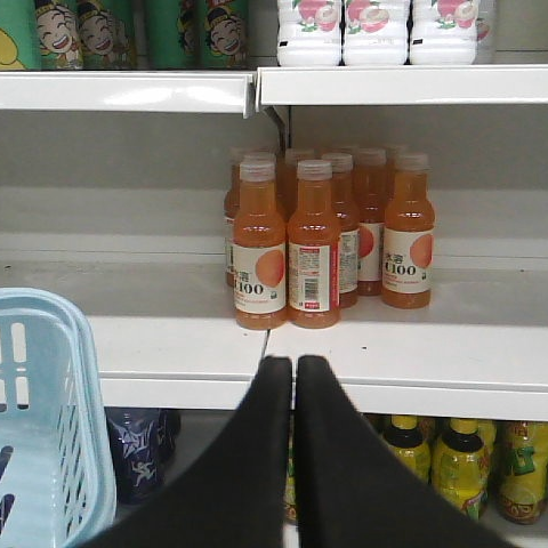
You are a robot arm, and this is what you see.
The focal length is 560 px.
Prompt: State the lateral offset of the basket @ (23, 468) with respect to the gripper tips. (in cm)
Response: Estimate: 19.9cm to the left.

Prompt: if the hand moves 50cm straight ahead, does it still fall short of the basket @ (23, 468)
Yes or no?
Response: No

